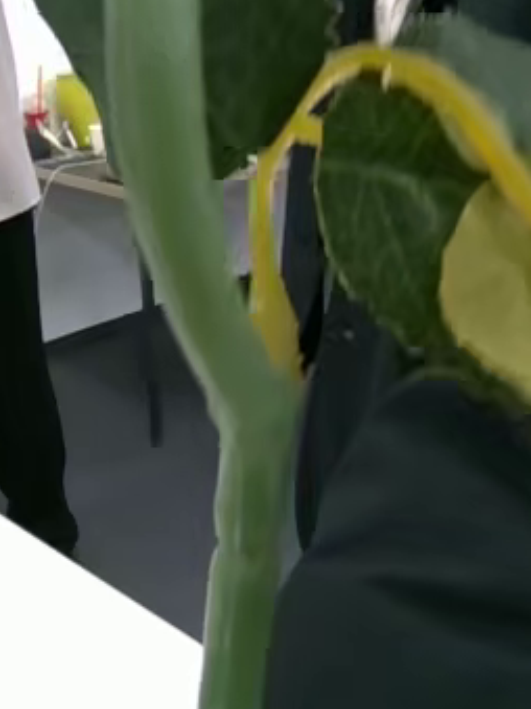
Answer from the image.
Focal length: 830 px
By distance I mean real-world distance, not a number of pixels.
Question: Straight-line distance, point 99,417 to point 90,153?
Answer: approximately 83.7 cm

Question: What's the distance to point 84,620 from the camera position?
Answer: approximately 60.8 cm

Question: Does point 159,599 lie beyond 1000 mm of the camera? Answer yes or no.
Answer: yes

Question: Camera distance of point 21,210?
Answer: approximately 137.5 cm

